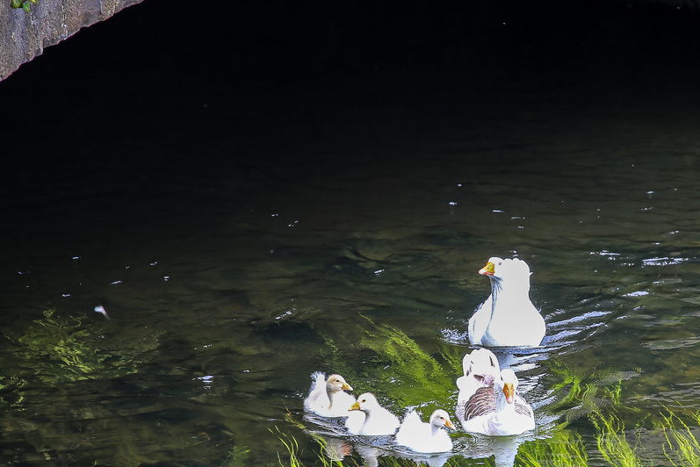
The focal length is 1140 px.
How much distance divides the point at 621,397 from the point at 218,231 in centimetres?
422

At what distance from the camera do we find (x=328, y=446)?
19.9ft

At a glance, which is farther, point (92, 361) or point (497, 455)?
point (92, 361)

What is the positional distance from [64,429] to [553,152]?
627 centimetres

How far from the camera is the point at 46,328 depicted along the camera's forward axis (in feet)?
25.5

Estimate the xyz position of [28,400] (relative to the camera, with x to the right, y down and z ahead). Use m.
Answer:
(-1.83, 0.97, 6.73)

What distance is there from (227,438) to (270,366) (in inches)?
36.5

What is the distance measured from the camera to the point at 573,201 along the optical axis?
386 inches

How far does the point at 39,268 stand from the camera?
29.2 feet

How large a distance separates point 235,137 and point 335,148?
114cm

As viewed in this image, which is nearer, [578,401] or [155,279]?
[578,401]

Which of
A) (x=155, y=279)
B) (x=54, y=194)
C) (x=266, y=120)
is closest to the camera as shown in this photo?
(x=155, y=279)

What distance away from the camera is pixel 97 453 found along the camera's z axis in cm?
608

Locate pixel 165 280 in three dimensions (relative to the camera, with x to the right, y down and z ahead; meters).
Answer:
(-1.33, 0.35, 8.52)

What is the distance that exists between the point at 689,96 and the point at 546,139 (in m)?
2.16

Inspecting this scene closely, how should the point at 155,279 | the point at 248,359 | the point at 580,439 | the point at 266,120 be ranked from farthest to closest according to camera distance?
the point at 266,120, the point at 155,279, the point at 248,359, the point at 580,439

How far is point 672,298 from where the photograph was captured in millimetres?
7573

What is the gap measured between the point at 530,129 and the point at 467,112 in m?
0.90

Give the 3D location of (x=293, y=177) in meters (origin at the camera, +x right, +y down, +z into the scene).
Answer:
(-0.51, -0.51, 10.81)

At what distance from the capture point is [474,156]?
1109 centimetres

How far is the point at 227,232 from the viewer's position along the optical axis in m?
9.47

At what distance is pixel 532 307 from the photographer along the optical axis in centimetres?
708

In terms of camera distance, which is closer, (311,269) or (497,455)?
(497,455)
